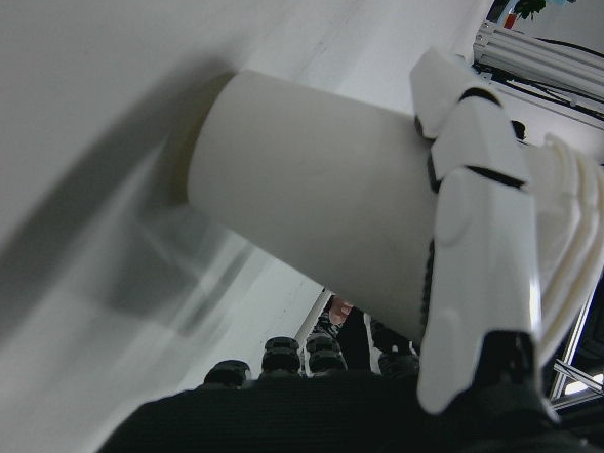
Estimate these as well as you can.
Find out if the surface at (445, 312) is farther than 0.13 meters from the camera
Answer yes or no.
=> No.
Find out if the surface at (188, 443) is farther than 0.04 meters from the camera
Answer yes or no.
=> Yes.
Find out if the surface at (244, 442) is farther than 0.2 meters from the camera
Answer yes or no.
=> No.
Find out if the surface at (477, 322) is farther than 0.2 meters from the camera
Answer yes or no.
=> No.
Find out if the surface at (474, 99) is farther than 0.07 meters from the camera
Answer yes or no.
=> Yes.
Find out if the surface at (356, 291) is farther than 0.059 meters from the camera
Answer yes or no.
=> Yes.
